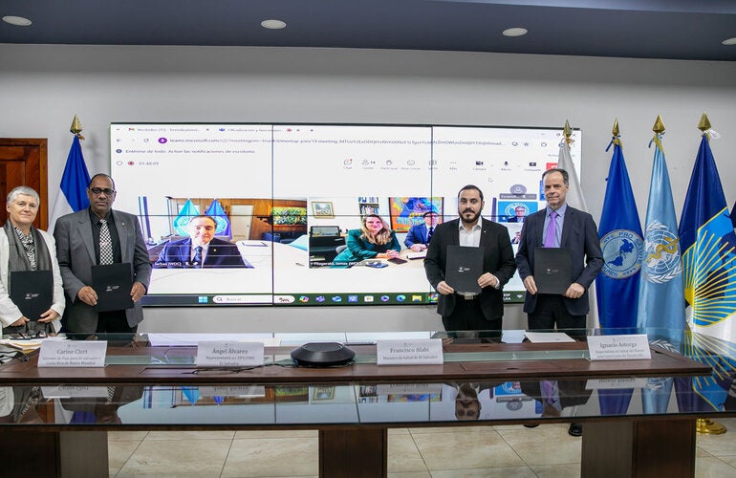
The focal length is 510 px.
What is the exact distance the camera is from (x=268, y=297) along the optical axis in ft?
12.8

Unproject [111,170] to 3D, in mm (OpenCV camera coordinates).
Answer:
(-1928, -513, 3818)

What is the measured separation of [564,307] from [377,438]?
1.79 meters

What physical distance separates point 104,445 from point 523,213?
3180 millimetres

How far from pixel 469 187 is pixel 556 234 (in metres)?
0.60

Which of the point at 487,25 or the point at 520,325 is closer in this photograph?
the point at 487,25

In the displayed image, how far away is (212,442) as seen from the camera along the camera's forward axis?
3.04 meters

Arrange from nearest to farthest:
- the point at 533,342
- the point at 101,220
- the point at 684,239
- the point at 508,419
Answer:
the point at 508,419
the point at 533,342
the point at 101,220
the point at 684,239

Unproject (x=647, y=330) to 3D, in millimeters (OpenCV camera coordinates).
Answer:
(1324, 432, 2408)

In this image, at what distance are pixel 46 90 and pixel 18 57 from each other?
12.3 inches

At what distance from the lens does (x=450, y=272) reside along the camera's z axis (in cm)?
284

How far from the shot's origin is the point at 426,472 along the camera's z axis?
264cm

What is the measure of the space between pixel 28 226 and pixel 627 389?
9.81 ft

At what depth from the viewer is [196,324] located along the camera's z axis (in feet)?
12.8

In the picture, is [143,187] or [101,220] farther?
[143,187]

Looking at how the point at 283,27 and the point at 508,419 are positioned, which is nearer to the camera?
the point at 508,419

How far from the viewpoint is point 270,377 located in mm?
1567

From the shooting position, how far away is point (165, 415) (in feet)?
4.13

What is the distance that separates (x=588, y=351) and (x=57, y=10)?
3603 mm

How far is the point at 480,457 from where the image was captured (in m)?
2.83

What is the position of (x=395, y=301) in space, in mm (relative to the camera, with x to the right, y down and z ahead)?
(212, 488, 3963)

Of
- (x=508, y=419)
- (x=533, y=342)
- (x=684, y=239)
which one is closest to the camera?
(x=508, y=419)

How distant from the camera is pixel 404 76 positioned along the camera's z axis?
399 centimetres
